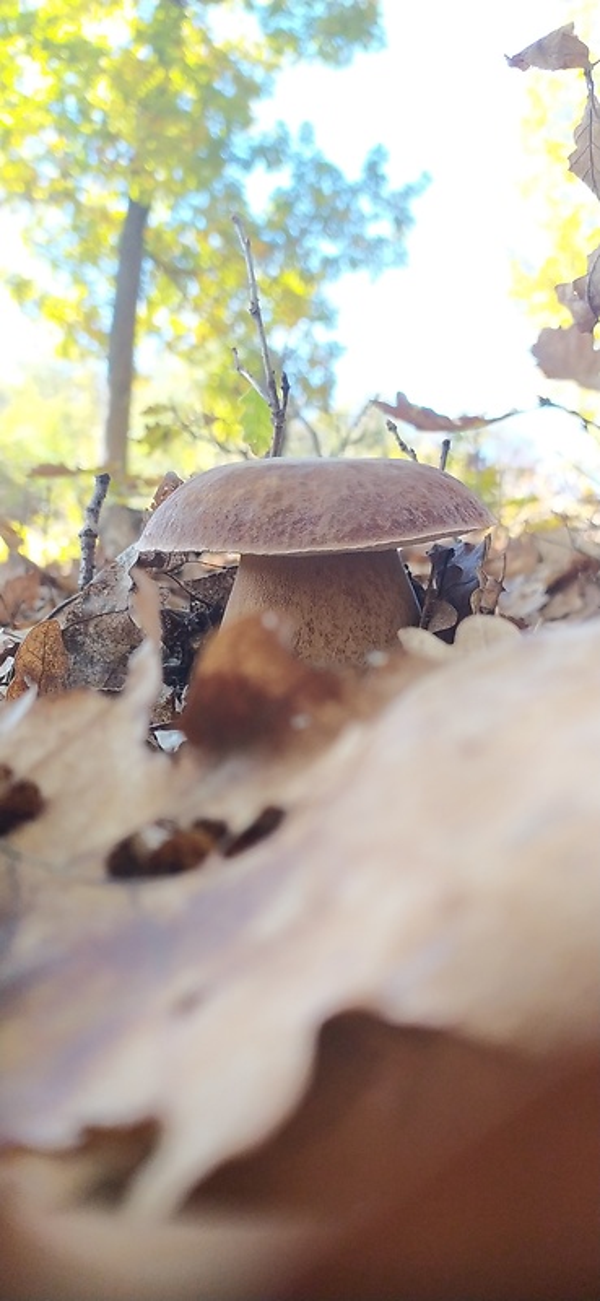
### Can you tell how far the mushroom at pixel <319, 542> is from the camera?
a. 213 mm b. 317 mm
b. 317 mm

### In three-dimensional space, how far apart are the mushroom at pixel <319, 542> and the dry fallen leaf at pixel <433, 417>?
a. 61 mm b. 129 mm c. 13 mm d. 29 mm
b. 129 mm

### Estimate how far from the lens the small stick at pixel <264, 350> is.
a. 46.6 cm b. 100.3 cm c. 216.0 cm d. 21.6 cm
a. 46.6 cm

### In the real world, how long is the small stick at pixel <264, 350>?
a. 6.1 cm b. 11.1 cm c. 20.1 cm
b. 11.1 cm

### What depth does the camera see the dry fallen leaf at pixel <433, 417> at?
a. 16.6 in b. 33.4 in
a. 16.6 in

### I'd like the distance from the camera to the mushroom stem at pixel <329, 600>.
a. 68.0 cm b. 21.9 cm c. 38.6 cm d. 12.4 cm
c. 38.6 cm

